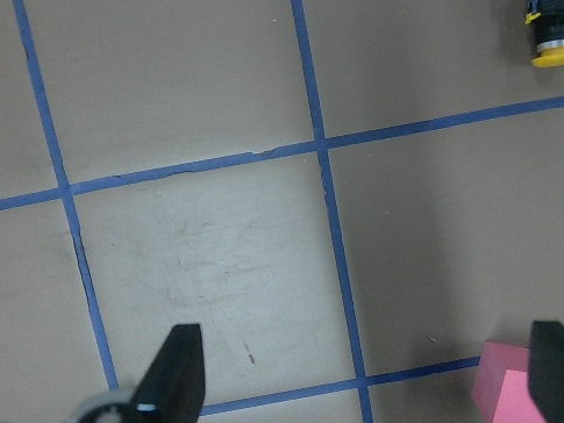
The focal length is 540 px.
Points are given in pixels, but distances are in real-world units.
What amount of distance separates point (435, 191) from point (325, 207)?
104 mm

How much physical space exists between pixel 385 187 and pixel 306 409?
234mm

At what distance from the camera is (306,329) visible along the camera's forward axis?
52.7 cm

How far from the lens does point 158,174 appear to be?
0.51 meters

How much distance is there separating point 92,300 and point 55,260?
0.164 ft

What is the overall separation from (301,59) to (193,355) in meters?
0.39

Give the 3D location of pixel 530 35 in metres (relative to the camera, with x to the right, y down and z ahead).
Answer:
(0.224, -0.159, 0.470)

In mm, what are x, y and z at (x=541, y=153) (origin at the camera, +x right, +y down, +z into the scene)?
(241, -54, 487)

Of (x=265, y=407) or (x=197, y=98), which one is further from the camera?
(x=265, y=407)

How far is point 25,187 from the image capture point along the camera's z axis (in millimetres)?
515

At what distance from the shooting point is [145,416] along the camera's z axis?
0.11 m

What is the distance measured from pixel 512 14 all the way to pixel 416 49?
0.298 feet

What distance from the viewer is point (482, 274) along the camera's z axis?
51.0 cm

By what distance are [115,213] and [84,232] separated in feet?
0.12

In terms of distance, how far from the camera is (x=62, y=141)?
1.660 ft

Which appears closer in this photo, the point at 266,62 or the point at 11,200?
the point at 266,62

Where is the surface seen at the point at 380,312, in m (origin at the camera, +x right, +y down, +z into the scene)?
(0.095, 0.097, 0.521)

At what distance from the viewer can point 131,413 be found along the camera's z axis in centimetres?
10.6

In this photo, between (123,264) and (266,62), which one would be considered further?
(123,264)

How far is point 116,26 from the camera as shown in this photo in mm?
486

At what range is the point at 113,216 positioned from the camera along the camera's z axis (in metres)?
0.52
